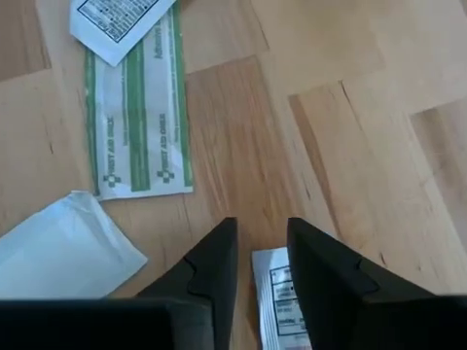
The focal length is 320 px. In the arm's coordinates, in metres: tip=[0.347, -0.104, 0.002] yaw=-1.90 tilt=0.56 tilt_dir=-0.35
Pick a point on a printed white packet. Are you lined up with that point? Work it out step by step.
Printed white packet: at (273, 291)
Going straight down, the gripper lands at: (262, 229)
Error right in the image ≈ 0.004 m
Error up in the image ≈ -0.024 m
Image right, in the arm's axes = (cos(yaw), sin(yaw)) = (cos(-1.90), sin(-1.90)) = (-0.323, -0.946)
Image up, in the arm's axes = (-sin(yaw), cos(yaw)) = (0.946, -0.323)
Move = error right · image right + error up · image up = 0.004 · (-0.323, -0.946) + (-0.024) · (0.946, -0.323) = (-0.024, 0.004) m
Goal = tip + move = (0.347, -0.104) + (-0.024, 0.004) = (0.323, -0.100) m
Length of the move = √((-0.024)² + 0.004²) = 0.024 m
Lined up (within 0.02 m)? 0.024 ≥ 0.02, so no
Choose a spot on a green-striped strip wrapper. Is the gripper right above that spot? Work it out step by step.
Green-striped strip wrapper: at (142, 116)
Going straight down, the gripper lands at: (262, 229)
Error right in the image ≈ -0.048 m
Error up in the image ≈ 0.044 m
Image right, in the arm's axes = (cos(yaw), sin(yaw)) = (cos(-1.90), sin(-1.90)) = (-0.323, -0.946)
Image up, in the arm's axes = (-sin(yaw), cos(yaw)) = (0.946, -0.323)
Move = error right · image right + error up · image up = -0.048 · (-0.323, -0.946) + 0.044 · (0.946, -0.323) = (0.057, 0.031) m
Goal = tip + move = (0.347, -0.104) + (0.057, 0.031) = (0.404, -0.073) m
Length of the move = √(0.057² + 0.031²) = 0.065 m
Lined up (within 0.02 m)? 0.065 ≥ 0.02, so no
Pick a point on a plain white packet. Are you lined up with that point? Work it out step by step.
Plain white packet: at (26, 254)
Going straight down, the gripper lands at: (262, 229)
Error right in the image ≈ -0.088 m
Error up in the image ≈ -0.010 m
Image right, in the arm's axes = (cos(yaw), sin(yaw)) = (cos(-1.90), sin(-1.90)) = (-0.323, -0.946)
Image up, in the arm's axes = (-sin(yaw), cos(yaw)) = (0.946, -0.323)
Move = error right · image right + error up · image up = -0.088 · (-0.323, -0.946) + (-0.010) · (0.946, -0.323) = (0.019, 0.086) m
Goal = tip + move = (0.347, -0.104) + (0.019, 0.086) = (0.366, -0.018) m
Length of the move = √(0.019² + 0.086²) = 0.088 m
Lined up (within 0.02 m)? 0.088 ≥ 0.02, so no
